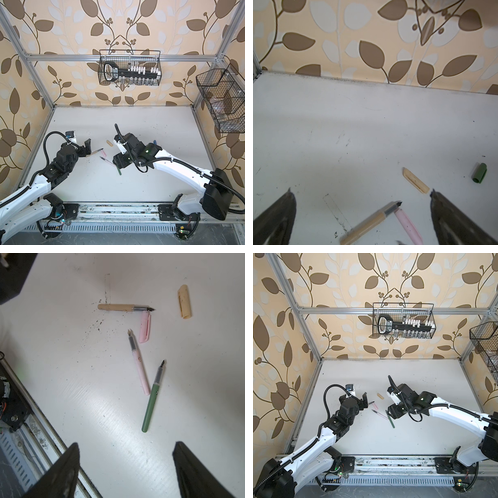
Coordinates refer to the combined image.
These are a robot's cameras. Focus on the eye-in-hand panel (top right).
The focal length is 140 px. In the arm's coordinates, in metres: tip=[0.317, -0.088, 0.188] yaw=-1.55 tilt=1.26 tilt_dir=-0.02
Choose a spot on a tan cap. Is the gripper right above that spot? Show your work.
Tan cap: at (416, 180)
Going straight down, the gripper lands at: (346, 241)
Gap right in the picture ≈ 0.136 m
Gap up in the picture ≈ 0.092 m
Picture right, in the arm's axes = (cos(yaw), sin(yaw)) = (cos(-1.55), sin(-1.55)) = (0.021, -1.000)
Picture up, in the arm's axes = (-sin(yaw), cos(yaw)) = (1.000, 0.021)
Move = gap right * picture right + gap up * picture up = 0.136 * (0.021, -1.000) + 0.092 * (1.000, 0.021) = (0.095, -0.134) m
Goal = tip + move = (0.317, -0.088) + (0.095, -0.134) = (0.412, -0.222) m
Distance to move = sqrt(0.095^2 + (-0.134)^2) = 0.164 m
Lined up (within 0.02 m)? 0.164 >= 0.02, so no
